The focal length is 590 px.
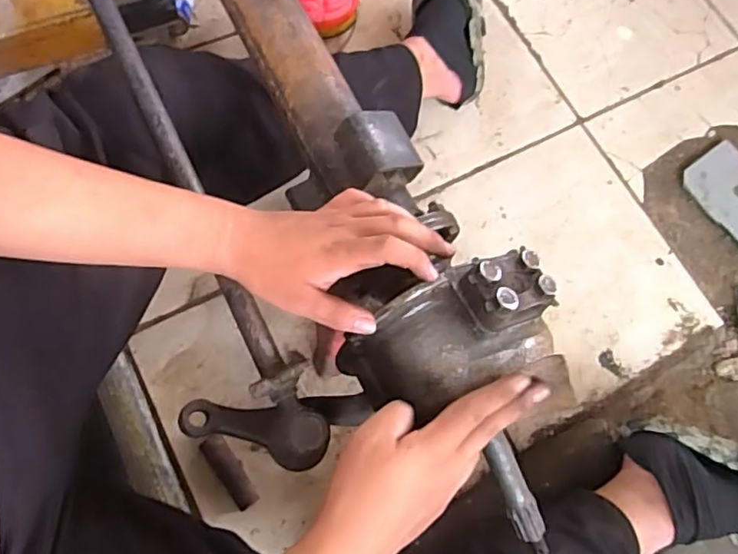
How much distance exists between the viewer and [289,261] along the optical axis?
0.461 metres

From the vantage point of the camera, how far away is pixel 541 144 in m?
0.944

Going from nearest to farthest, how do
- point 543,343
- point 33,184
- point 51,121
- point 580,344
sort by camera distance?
point 33,184 → point 543,343 → point 51,121 → point 580,344

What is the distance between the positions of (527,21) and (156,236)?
823 millimetres

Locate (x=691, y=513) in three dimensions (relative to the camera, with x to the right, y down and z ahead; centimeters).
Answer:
(38.1, 27.9, 69.2)

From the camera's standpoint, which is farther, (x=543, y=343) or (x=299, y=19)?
(x=299, y=19)

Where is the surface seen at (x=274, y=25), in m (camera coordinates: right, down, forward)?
(-0.096, -0.255, 0.592)

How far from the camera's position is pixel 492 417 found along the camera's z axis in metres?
0.438

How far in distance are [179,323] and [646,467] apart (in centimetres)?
63.1

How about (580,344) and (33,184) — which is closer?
(33,184)

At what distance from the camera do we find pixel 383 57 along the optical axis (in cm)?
80.9

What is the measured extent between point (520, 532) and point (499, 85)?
0.700 m

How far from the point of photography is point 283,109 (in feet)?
1.920

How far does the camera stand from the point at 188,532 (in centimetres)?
50.9

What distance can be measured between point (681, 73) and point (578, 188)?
0.968 feet

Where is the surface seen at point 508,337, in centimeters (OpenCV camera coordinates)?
(11.0, 4.7, 45.8)

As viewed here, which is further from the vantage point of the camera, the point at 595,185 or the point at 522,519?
the point at 595,185

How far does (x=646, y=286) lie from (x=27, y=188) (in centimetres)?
80.4

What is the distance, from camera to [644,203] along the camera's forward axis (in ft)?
3.021

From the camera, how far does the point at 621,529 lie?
63.1cm

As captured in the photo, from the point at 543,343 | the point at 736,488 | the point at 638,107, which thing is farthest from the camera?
the point at 638,107

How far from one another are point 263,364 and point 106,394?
249mm

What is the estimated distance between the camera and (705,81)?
0.978 meters
